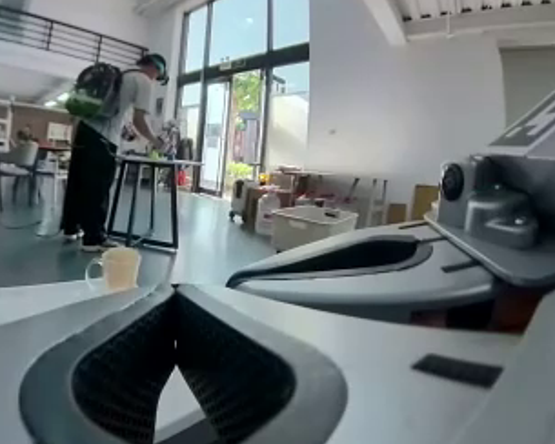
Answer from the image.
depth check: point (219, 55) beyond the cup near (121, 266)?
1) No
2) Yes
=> 2
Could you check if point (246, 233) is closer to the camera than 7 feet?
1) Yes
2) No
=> 2
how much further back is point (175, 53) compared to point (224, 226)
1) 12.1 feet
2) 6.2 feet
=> 2
